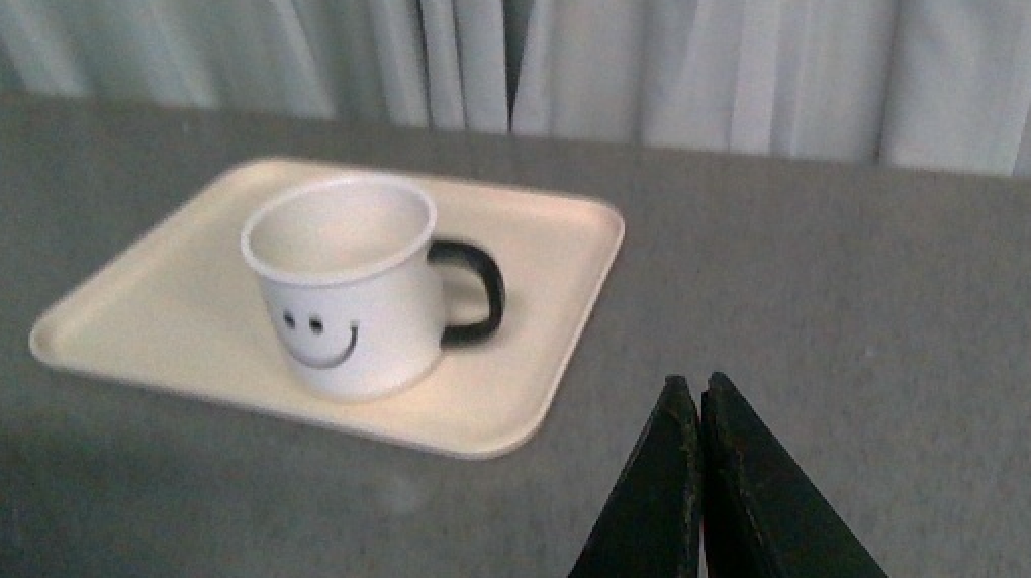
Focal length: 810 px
The mug — how wide is it in reality?
=> 3.9 in
between the plate and the mug which is further from camera
=> the plate
